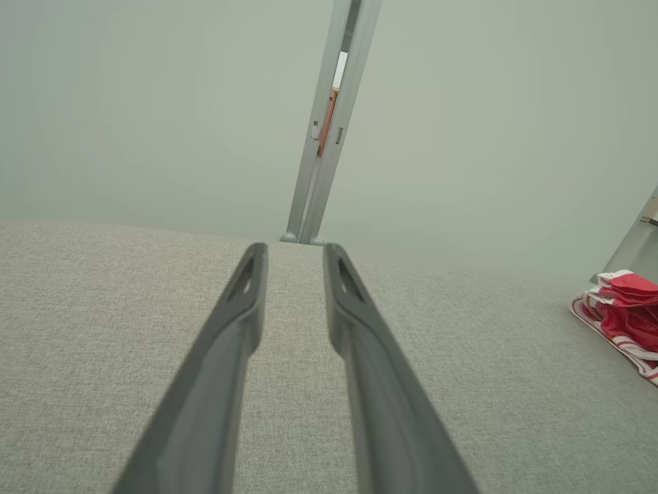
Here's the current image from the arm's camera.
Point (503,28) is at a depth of 69.2 centimetres.
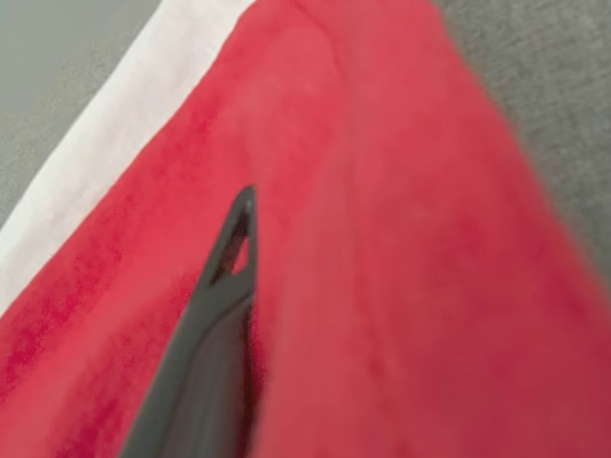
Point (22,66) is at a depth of 68.9 centimetres.
